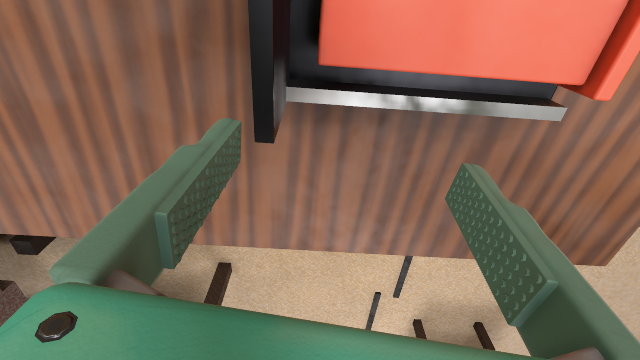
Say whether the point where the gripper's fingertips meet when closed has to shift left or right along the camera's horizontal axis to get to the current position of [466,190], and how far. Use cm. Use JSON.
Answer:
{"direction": "right", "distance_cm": 5.1}

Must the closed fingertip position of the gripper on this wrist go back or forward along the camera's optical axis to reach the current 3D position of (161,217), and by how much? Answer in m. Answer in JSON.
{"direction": "back", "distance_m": 0.066}

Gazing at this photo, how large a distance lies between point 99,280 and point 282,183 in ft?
0.749

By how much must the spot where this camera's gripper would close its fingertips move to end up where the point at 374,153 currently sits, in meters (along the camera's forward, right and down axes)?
(0.126, 0.036, -0.015)

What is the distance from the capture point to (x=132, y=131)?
26.0cm

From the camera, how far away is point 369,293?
5.226ft

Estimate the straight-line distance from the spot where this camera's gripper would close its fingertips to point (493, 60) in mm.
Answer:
97

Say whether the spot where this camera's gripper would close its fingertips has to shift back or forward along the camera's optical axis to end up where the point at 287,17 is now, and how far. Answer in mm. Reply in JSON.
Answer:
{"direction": "forward", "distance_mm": 39}

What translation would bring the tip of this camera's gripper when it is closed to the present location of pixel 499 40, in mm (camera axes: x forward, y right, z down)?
(9, 79, -63)

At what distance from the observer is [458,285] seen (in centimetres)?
155.7

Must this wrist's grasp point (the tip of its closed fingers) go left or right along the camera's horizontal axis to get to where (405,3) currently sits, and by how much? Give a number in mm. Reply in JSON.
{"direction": "right", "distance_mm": 28}

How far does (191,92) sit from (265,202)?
121mm

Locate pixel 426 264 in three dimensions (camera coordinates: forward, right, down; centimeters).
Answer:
(147.3, 52.6, 41.7)

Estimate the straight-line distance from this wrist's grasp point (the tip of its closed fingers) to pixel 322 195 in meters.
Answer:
0.153

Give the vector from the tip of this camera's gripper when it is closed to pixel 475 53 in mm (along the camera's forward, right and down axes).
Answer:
(12, 68, -58)

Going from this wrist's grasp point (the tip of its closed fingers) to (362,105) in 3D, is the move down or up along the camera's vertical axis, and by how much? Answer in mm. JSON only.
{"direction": "up", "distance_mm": 44}

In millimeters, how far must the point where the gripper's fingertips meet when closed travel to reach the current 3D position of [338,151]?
126

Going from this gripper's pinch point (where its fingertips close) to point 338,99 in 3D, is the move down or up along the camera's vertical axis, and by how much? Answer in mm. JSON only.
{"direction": "up", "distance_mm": 48}

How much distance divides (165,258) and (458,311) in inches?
75.89

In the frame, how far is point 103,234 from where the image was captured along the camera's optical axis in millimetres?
69
